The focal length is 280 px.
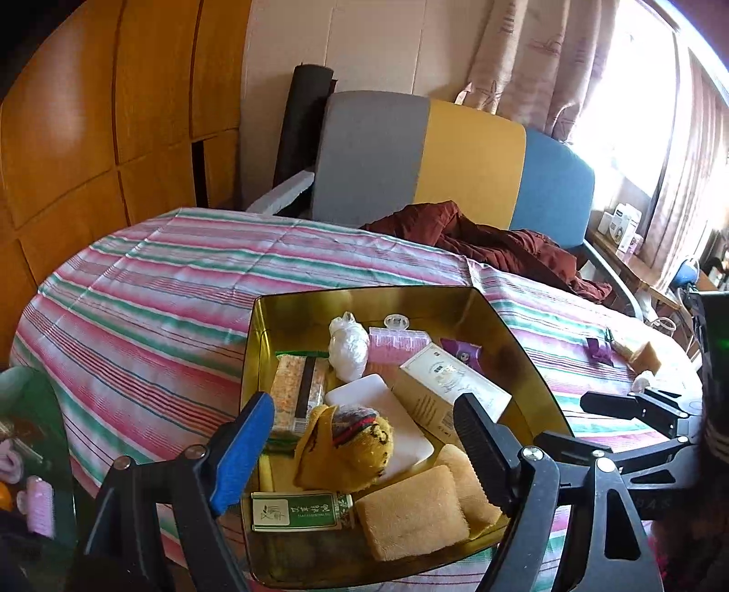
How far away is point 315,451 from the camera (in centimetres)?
17.2

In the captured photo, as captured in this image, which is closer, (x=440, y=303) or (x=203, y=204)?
(x=440, y=303)

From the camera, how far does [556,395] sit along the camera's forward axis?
11.40 inches

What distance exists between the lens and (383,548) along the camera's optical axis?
0.108m

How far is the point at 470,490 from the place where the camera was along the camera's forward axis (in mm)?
148

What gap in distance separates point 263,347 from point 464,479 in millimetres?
240

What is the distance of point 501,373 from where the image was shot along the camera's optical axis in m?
0.300

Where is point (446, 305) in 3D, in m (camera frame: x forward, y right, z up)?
(0.356, 0.109, 0.017)

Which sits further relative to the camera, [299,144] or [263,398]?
[299,144]

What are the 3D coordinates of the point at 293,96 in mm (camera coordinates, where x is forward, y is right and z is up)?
(855, -285, 911)

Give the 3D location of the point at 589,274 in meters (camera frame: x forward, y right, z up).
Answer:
(1.186, 1.280, 0.251)

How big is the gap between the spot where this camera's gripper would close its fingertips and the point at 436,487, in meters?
0.076

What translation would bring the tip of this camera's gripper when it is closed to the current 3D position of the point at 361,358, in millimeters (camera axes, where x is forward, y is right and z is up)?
(138, -1, -3)

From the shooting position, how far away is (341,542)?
16.4cm

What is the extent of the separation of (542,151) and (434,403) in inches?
42.82

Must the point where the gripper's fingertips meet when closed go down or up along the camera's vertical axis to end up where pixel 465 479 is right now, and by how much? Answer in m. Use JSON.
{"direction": "down", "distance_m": 0.071}

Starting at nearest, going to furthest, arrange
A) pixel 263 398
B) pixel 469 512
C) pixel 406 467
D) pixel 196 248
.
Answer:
1. pixel 263 398
2. pixel 469 512
3. pixel 406 467
4. pixel 196 248

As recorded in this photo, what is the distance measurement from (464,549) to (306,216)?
1112mm

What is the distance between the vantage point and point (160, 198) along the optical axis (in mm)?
737

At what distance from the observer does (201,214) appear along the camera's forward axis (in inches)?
22.30

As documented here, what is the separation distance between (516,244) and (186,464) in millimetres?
710

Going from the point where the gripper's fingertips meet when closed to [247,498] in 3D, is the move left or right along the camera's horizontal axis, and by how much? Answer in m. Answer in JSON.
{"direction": "left", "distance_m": 0.080}

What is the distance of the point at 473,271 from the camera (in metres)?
0.494

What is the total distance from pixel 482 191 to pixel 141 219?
119.8cm

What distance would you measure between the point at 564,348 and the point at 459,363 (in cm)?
25.9

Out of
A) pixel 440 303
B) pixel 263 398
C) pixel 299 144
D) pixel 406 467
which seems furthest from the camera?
pixel 299 144

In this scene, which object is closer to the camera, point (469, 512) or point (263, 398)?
point (263, 398)
